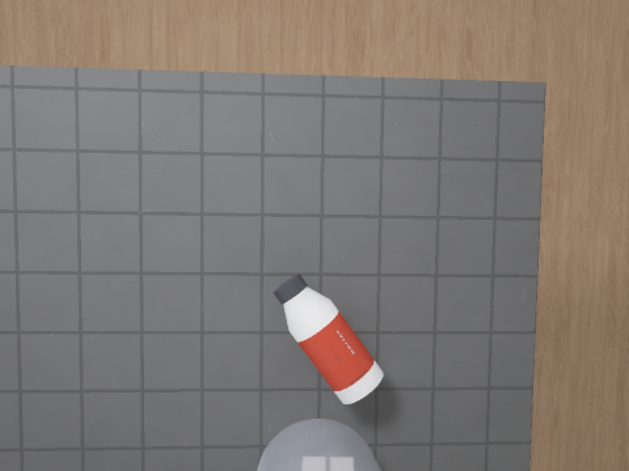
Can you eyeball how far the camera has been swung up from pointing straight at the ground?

Approximately 3°.

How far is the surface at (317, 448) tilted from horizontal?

Approximately 87°.

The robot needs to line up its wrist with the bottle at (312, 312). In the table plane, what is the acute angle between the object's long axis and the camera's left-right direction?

Approximately 54°.

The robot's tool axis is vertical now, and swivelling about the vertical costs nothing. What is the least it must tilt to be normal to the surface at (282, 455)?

Approximately 87°.

